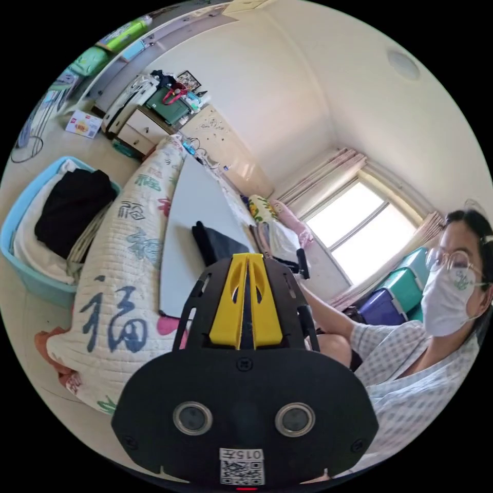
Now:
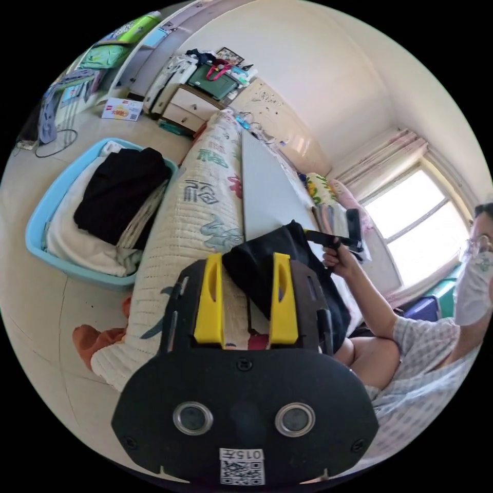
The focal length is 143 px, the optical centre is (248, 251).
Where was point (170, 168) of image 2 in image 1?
[115, 190]
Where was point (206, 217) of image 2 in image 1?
[132, 230]
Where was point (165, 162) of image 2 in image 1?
[111, 184]
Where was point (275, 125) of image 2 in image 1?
[220, 151]
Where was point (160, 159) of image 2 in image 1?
[107, 181]
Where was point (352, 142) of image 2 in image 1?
[293, 165]
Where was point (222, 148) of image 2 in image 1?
[159, 173]
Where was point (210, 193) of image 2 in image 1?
[139, 211]
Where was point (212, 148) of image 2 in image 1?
[151, 173]
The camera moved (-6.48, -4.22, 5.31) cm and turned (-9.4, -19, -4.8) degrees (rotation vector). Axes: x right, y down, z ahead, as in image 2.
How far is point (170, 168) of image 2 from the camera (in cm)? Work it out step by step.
Match in image 1: (115, 190)
Lens distortion: too large to triangulate
Estimated depth ~ 44.6 cm
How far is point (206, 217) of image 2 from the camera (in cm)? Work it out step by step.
Match in image 1: (132, 230)
Lens distortion: too large to triangulate
Estimated depth ~ 19.7 cm
